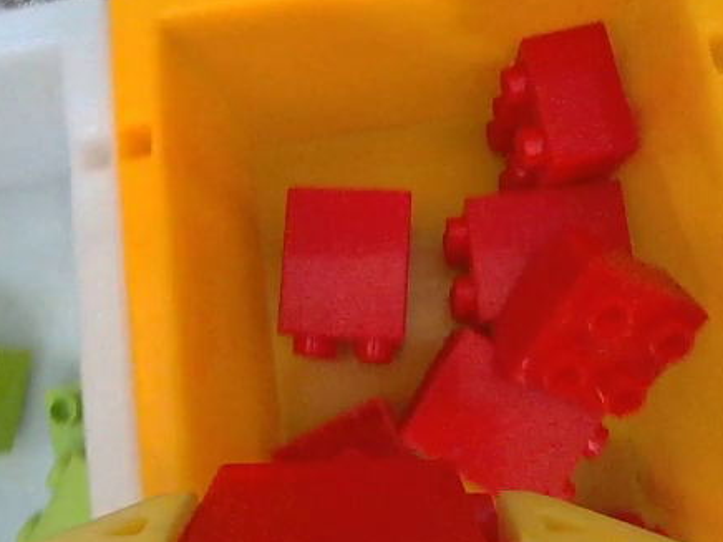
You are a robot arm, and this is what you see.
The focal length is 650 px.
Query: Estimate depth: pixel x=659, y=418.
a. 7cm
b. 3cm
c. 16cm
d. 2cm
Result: c.
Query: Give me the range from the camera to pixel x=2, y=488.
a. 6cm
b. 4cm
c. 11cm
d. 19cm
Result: d.
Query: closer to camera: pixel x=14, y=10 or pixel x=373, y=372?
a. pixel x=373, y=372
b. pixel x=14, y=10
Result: b.
